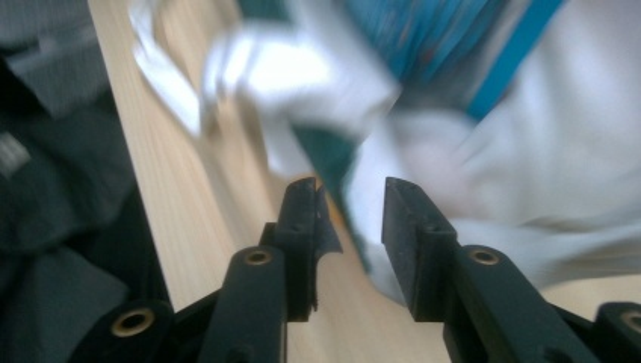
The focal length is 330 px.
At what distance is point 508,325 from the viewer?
51 millimetres

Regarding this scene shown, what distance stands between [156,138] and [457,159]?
0.183m

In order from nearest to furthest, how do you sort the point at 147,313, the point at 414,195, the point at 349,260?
the point at 147,313
the point at 414,195
the point at 349,260

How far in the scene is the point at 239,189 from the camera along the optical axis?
0.188 metres

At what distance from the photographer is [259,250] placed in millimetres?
72

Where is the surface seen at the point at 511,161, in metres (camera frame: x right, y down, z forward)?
(0.110, -0.012, 0.188)

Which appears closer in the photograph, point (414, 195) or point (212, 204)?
point (414, 195)

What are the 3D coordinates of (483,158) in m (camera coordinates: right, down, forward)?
(0.095, -0.013, 0.191)

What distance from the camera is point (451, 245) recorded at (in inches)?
2.86

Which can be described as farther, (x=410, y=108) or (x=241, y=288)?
(x=410, y=108)

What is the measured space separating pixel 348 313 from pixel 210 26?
0.211 m

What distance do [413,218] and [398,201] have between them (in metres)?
0.011

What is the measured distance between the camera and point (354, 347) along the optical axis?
0.155 m

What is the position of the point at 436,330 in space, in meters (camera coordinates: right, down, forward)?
(0.056, 0.071, 0.156)

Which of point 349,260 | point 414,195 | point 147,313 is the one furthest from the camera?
point 349,260

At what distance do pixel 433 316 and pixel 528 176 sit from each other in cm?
14.6

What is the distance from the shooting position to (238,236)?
0.583ft

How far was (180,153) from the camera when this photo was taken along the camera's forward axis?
198mm

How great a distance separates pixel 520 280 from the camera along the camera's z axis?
0.061m

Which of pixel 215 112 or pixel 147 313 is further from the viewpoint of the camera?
pixel 215 112

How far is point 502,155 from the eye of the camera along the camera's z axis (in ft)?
0.621

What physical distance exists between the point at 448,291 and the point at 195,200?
0.151 m

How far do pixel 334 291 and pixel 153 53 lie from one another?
0.198 m
